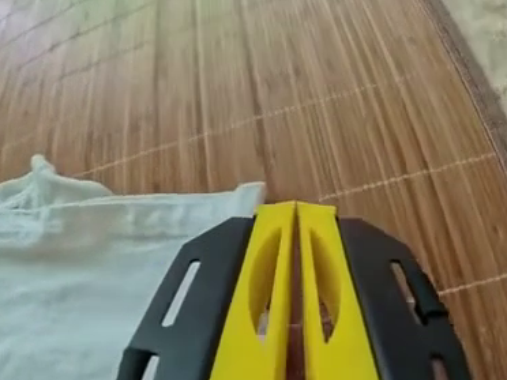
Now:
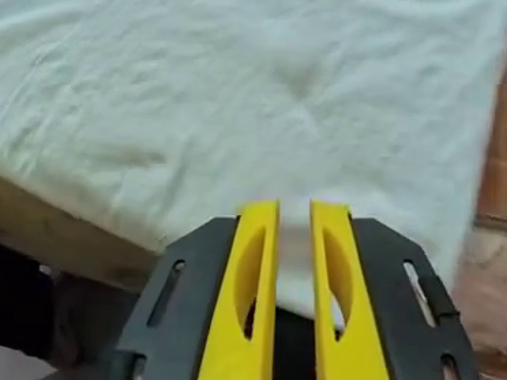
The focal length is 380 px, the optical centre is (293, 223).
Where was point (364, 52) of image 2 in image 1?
out of view
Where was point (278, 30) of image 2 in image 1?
out of view
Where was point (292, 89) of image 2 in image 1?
out of view
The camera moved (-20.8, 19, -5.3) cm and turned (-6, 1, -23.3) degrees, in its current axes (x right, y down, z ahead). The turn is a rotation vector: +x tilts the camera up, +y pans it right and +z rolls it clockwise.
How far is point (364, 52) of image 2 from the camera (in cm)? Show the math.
Same point in image 1: out of view, so can't triangulate
Estimated depth ~ 23.5 cm
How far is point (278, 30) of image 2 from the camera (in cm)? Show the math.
Same point in image 1: out of view, so can't triangulate
Estimated depth ~ 24.9 cm
